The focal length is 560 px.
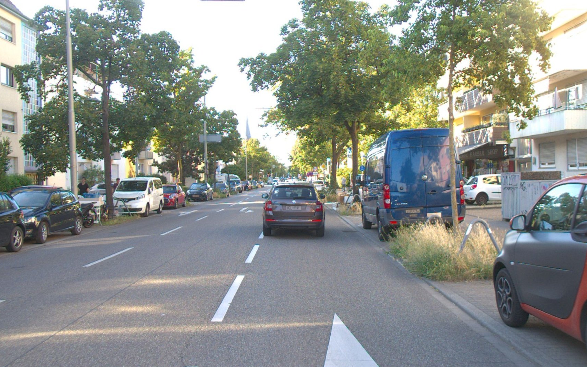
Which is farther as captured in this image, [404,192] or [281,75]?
[281,75]

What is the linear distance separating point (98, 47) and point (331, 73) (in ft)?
30.1

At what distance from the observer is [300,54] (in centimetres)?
2652

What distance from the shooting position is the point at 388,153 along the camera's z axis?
1327 centimetres

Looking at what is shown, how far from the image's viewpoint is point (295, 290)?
7.83 m

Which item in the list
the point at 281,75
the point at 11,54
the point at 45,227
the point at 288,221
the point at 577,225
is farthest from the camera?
the point at 11,54

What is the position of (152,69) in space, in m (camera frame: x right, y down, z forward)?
(-6.27, -4.84, 24.74)

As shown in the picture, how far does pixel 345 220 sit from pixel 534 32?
13.6 metres

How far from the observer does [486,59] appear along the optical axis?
30.9 ft

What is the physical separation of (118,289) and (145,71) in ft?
54.4

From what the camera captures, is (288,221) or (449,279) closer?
(449,279)

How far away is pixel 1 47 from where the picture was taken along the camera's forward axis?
3440 cm

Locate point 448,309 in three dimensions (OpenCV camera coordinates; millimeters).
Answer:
(1917, 1487, 6897)

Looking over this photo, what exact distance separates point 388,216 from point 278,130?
92.0 ft

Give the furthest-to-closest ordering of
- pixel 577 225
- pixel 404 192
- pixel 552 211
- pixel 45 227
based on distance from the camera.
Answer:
pixel 45 227 > pixel 404 192 > pixel 552 211 > pixel 577 225

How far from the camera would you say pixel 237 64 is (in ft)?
87.5

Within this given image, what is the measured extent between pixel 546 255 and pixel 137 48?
2249 centimetres

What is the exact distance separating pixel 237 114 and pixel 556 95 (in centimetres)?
3409

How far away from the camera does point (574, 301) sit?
4.61 metres

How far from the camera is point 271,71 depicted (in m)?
27.6

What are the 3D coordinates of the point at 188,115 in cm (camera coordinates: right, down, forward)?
(-692, -430, 3675)

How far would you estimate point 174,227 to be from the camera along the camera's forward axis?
19.5m

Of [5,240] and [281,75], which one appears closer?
[5,240]
